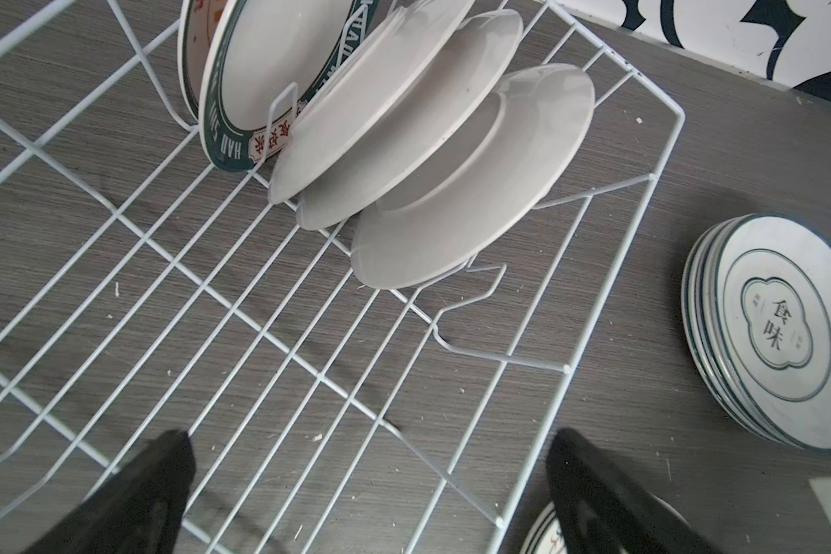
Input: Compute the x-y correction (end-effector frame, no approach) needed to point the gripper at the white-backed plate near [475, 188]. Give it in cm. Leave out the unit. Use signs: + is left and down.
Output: (-5.7, -2.7)
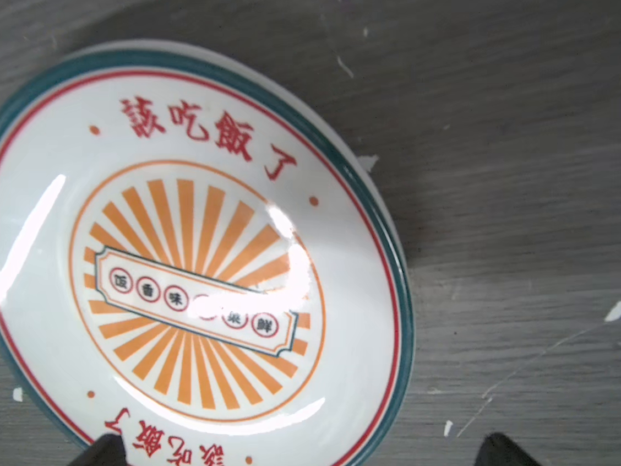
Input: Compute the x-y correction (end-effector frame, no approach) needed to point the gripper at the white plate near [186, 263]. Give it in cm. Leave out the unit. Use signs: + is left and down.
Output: (4.7, -1.8)
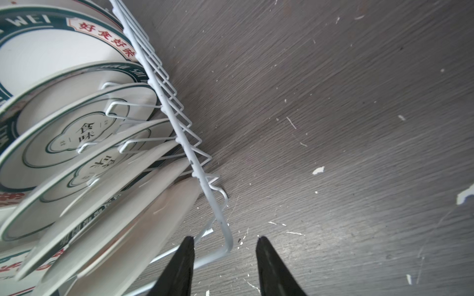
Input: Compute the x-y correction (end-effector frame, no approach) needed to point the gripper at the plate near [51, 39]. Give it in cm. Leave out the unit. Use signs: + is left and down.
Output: (16.4, -10.4)
